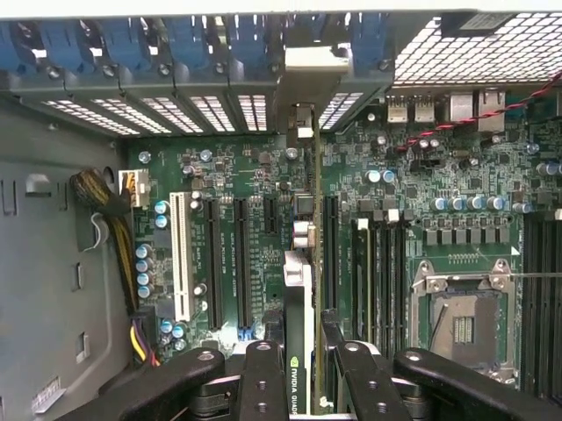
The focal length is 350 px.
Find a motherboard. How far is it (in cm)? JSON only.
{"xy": [422, 230], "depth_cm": 24.2}
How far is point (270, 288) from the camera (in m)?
0.241
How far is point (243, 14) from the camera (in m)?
0.088
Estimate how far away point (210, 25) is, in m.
0.118
